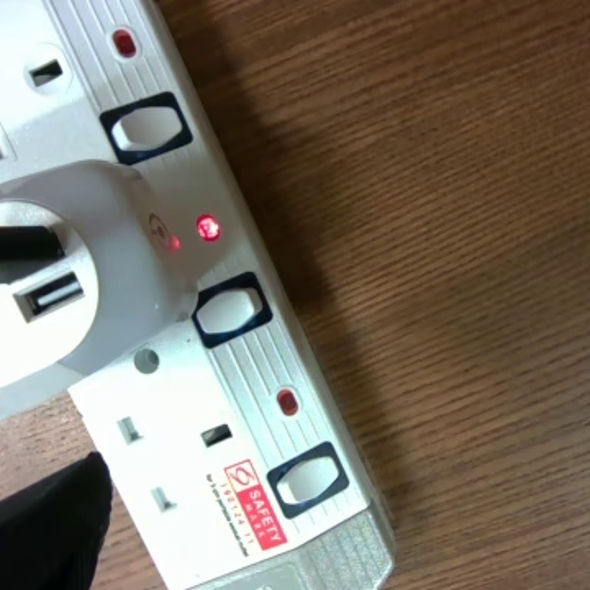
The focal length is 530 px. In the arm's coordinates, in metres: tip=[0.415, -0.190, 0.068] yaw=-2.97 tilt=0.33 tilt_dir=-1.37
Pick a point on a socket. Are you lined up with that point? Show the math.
Socket: at (177, 443)
Where the gripper would land: (370, 379)
Gap right in the image ≈ -0.054 m
Gap up in the image ≈ -0.013 m
Image right, in the arm's axes = (cos(yaw), sin(yaw)) = (cos(-2.97), sin(-2.97)) = (-0.985, -0.171)
Image up, in the arm's axes = (-sin(yaw), cos(yaw)) = (0.171, -0.985)
Move = gap right × image right + gap up × image up = -0.054 × (-0.985, -0.171) + (-0.013) × (0.171, -0.985) = (0.051, 0.022) m
Goal = tip + move = (0.415, -0.190) + (0.051, 0.022) = (0.466, -0.168) m
Length of the move = √(0.051² + 0.022²) = 0.056 m
Lined up (within 0.02 m)? 0.056 ≥ 0.02, so no
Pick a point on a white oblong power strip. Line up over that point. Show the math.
White oblong power strip: at (266, 369)
Where the gripper would land: (370, 379)
Gap right in the image ≈ -0.029 m
Gap up in the image ≈ 0.008 m
Image right, in the arm's axes = (cos(yaw), sin(yaw)) = (cos(-2.97), sin(-2.97)) = (-0.985, -0.171)
Image up, in the arm's axes = (-sin(yaw), cos(yaw)) = (0.171, -0.985)
Move = gap right × image right + gap up × image up = -0.029 × (-0.985, -0.171) + 0.008 × (0.171, -0.985) = (0.030, -0.003) m
Goal = tip + move = (0.415, -0.190) + (0.030, -0.003) = (0.445, -0.193) m
Length of the move = √(0.030² + (-0.003)²) = 0.030 m
Lined up to begin with (within 0.02 m)? 0.030 ≥ 0.02, so no
